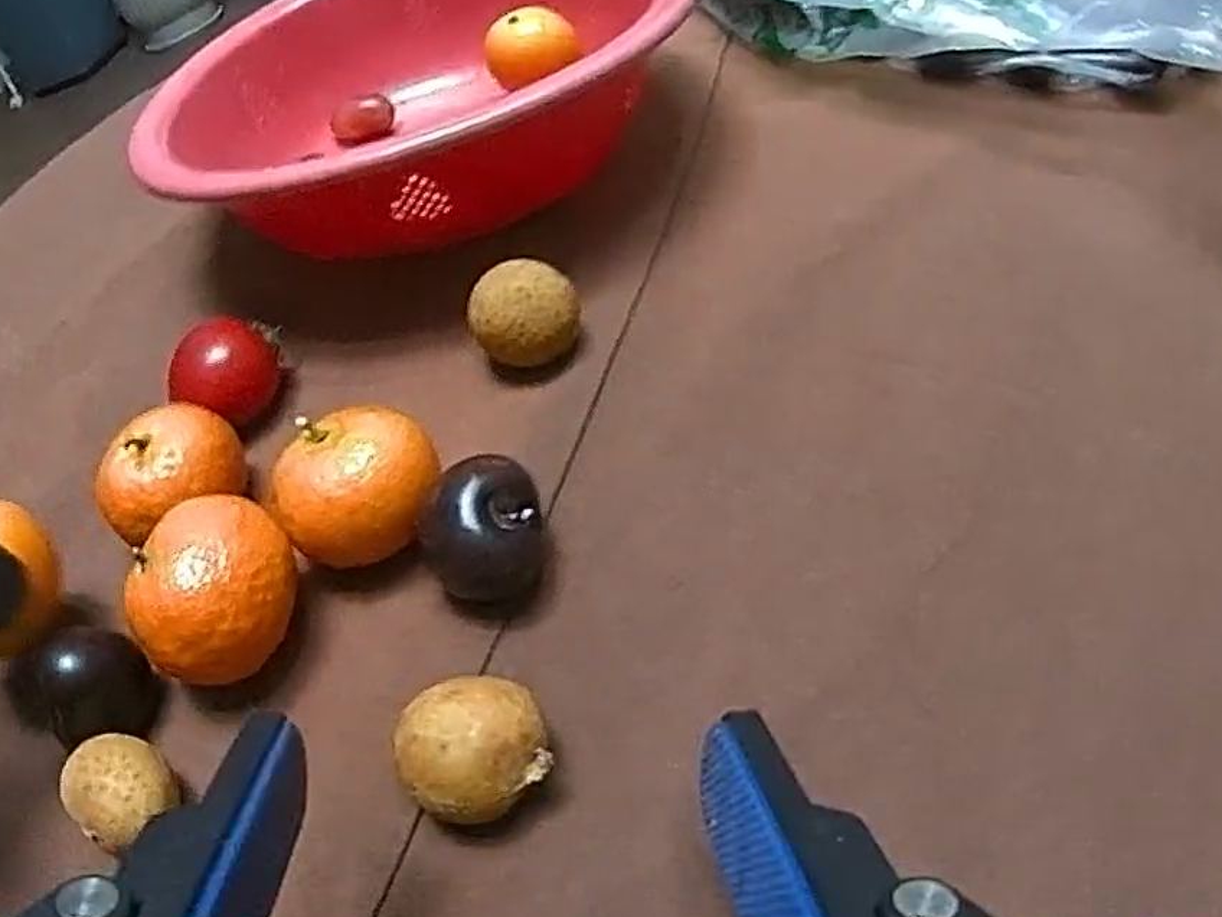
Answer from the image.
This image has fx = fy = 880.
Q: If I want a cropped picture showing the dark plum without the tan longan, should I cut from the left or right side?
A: right
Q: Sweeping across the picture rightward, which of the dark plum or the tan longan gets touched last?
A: the tan longan
